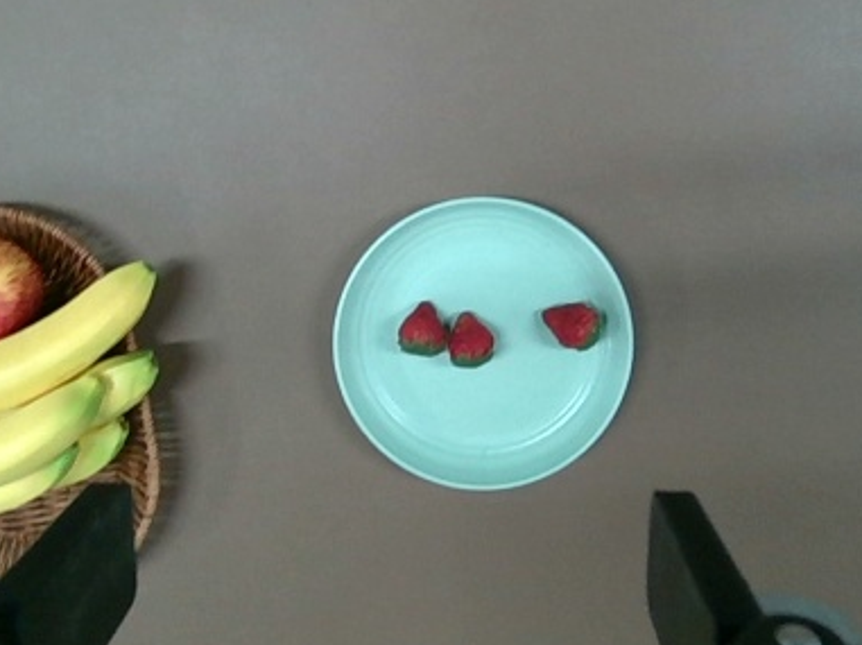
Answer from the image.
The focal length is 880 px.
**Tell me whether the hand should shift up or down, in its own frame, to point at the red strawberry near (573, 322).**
Down.

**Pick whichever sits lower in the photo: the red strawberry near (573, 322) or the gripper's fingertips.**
The gripper's fingertips.

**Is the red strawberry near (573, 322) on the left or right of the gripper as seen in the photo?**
Right.

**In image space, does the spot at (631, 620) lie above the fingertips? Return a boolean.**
False.

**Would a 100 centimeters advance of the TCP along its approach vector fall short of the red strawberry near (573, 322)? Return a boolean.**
False

